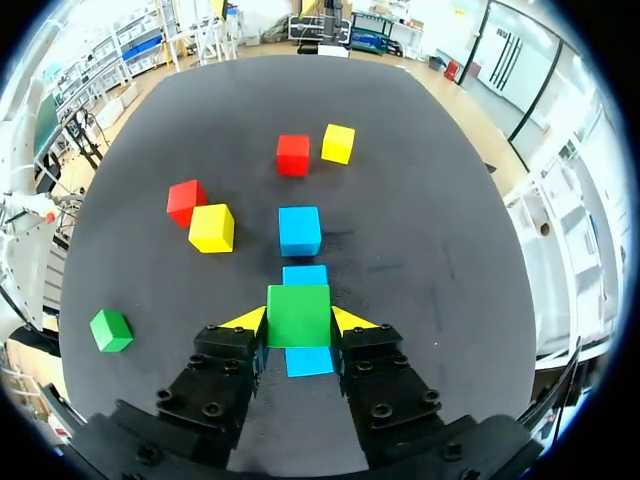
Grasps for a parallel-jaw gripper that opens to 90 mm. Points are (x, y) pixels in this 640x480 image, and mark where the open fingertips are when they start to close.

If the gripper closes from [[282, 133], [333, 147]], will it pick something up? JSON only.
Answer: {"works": false, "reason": "misses"}

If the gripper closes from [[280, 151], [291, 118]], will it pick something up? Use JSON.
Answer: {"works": false, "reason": "finger_hits_object"}

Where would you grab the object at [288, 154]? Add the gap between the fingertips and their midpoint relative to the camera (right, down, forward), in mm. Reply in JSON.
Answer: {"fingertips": [[269, 160], [317, 161]], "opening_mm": 50, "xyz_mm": [-13, -76, 213]}

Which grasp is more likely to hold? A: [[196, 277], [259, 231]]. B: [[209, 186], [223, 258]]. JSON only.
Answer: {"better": "B", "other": "slips"}

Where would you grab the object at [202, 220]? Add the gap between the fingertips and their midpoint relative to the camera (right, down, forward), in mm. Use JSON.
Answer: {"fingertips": [[166, 229], [246, 224]], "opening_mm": 84, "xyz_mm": [-93, -5, 175]}

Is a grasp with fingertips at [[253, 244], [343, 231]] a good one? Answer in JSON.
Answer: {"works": true}

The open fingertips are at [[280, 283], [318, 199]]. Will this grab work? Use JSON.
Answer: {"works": true}

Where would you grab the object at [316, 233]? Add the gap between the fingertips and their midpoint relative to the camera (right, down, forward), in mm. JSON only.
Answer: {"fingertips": [[267, 237], [329, 236]], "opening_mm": 52, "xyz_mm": [-6, 4, 176]}

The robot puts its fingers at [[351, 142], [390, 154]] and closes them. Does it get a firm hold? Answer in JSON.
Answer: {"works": false, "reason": "finger_hits_object"}

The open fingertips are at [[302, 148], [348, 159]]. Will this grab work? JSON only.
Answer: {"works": false, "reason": "blocked"}

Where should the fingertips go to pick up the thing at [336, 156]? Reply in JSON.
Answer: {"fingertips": [[314, 143], [358, 154]]}

